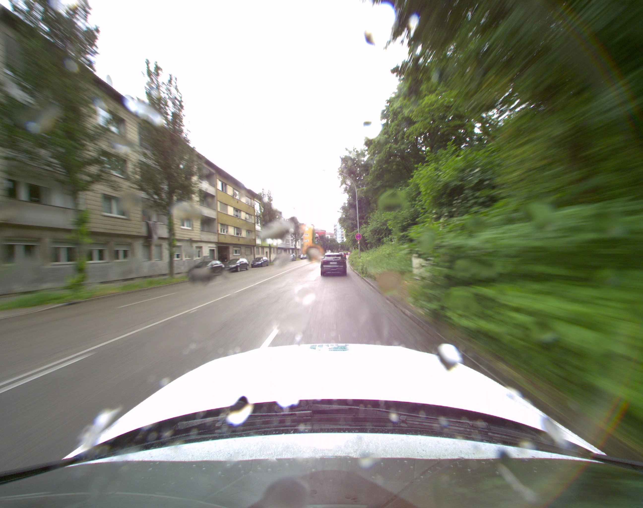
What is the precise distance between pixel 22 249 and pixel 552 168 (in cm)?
2062

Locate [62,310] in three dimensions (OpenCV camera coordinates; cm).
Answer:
(-916, 197, 835)

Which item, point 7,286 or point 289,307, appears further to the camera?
point 7,286

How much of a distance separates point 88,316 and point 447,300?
9.43 m

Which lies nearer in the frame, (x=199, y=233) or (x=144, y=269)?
(x=144, y=269)

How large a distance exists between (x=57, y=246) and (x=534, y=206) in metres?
20.8

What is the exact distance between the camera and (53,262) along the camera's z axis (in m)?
13.1

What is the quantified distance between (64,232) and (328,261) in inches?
599

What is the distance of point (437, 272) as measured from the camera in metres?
4.22

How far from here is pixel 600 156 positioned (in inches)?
145

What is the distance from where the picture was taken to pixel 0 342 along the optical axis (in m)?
4.92

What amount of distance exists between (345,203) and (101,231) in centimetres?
2802

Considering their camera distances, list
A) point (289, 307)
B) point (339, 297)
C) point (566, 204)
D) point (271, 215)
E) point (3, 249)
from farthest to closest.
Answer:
1. point (271, 215)
2. point (3, 249)
3. point (339, 297)
4. point (289, 307)
5. point (566, 204)

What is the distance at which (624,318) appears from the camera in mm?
2150

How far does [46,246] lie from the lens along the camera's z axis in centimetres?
1272

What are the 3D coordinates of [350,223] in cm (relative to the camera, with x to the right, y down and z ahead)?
(373, -439, 3659)

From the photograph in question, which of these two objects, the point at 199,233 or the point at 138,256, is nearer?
the point at 138,256

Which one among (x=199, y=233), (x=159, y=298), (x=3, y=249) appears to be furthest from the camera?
(x=199, y=233)

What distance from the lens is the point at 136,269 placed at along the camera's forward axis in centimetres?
1854

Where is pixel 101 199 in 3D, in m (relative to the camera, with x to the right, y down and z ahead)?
(-14.54, -3.41, 15.59)

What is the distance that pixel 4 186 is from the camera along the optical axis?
1092cm

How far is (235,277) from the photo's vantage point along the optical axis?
1772 cm

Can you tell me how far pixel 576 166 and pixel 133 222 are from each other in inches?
918
